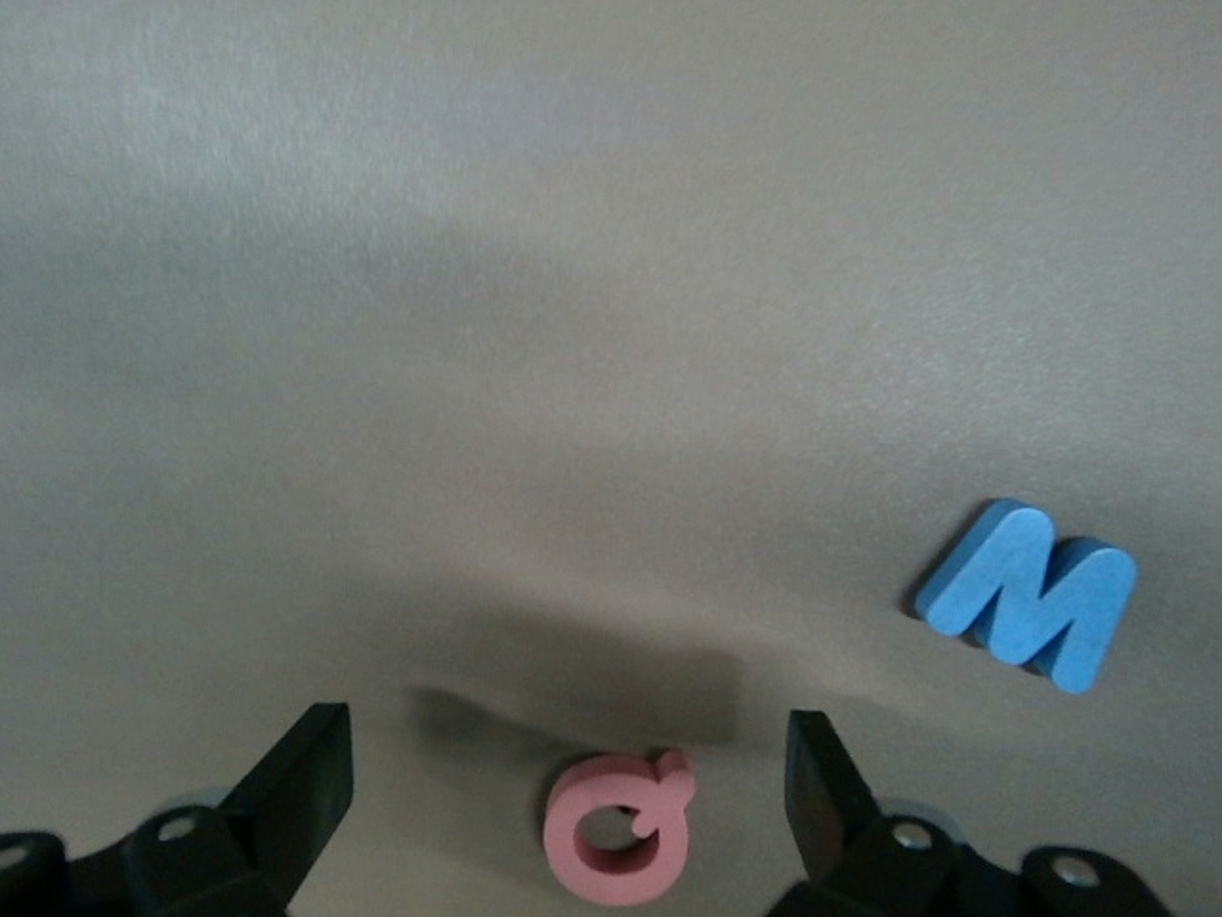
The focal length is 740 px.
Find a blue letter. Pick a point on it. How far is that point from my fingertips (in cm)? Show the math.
Where the fingertips would meet: pixel (570, 746), depth ≈ 16.4 cm
Blue letter: pixel (1037, 602), depth ≈ 14.9 cm
Forward = object depth − fingertip depth = 14.9 − 16.4 = -1.5 cm
Right of the fingertips ≈ 9.5 cm
Down from the fingertips ≈ -3.5 cm
Straight-line distance = √(forward² + right² + down²) = √((-1.5)² + 9.5² + (-3.5)²) = 10.2 cm
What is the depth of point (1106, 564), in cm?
14.7
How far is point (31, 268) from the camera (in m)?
0.15
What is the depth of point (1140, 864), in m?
0.17
